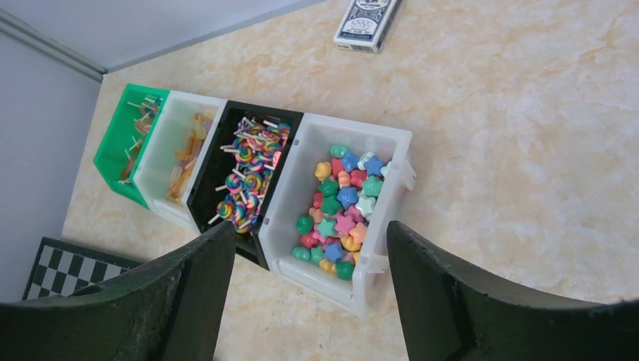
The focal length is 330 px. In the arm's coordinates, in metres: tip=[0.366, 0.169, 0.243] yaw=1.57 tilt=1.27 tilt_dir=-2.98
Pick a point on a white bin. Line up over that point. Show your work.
White bin: at (325, 131)
Spot straight below the gripper: (413, 271)
Gap right in the picture ≈ -0.068 m
Gap up in the picture ≈ 0.146 m
Picture right, in the arm's axes = (cos(yaw), sin(yaw)) = (cos(1.57), sin(1.57)) = (0.001, 1.000)
Picture up, in the arm's axes = (-sin(yaw), cos(yaw)) = (-1.000, 0.001)
Move = gap right · picture right + gap up · picture up = -0.068 · (0.001, 1.000) + 0.146 · (-1.000, 0.001) = (-0.146, -0.068) m
Goal = tip + move = (0.366, 0.169) + (-0.146, -0.068) = (0.220, 0.101) m
Length of the move = √((-0.146)² + (-0.068)²) = 0.161 m
Lined up to begin with (within 0.02 m)? 0.161 ≥ 0.02, so no
